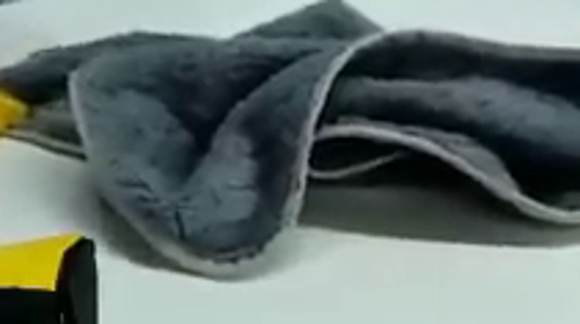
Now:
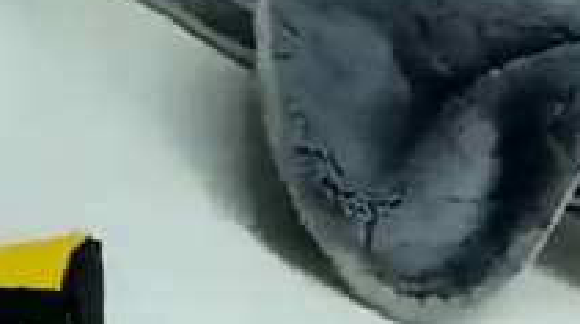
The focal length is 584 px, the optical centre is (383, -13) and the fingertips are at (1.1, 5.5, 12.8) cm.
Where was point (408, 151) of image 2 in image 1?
[194, 169]
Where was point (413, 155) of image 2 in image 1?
[197, 169]
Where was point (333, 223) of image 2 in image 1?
[154, 224]
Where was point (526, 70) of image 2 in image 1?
[260, 94]
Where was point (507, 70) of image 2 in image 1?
[249, 99]
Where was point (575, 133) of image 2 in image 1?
[298, 122]
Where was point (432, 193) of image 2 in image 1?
[215, 188]
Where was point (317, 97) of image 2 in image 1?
[124, 148]
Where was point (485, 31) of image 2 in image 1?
[227, 77]
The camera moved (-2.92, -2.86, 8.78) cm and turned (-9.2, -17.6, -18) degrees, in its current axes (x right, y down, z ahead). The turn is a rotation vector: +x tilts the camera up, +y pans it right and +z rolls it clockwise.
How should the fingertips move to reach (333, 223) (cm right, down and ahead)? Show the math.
Same point in image 1: (154, 224)
Lens distortion: significant, but it mostly cancels in the depth
Corrected for the turn = (154, 224) rotated by (9.2, 17.6, 18) degrees = (307, 62)
Disparity in y = 62 - 223 = -161 px
Pixels from centre = 62 - (-13) = 75 px
Depth = (focal length * move down - pixels from centre * move ahead) / disparity = (584 * (-2.86) - 75 * 8.78) / (-161) = (-1670.24 - 658.5) / (-161) = -2328.74 / (-161) = 14.5 cm
Right of the camera ~ -1.3 cm
Down from the camera ~ 6.3 cm
From the fingertips = (right, down, depth) - fingertips = (-1.3, 6.3, 14.5) - (1.1, 5.5, 12.8) = (-2.4, 0.8, 1.7) cm
Would closing now pinch that exact spot? no
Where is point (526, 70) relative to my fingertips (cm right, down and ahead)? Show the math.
Same point in image 1: (260, 94)
Lens distortion: too large to triangulate
Depth by eye ~ 19.0 cm
Right of the camera ~ 4.8 cm
Down from the camera ~ 2.8 cm
From the fingertips = (right, down, depth) - fingertips = (4.8, 2.8, 19.0) - (1.1, 5.5, 12.8) = (3.7, -2.7, 6.2) cm
Would closing now pinch that exact spot? no
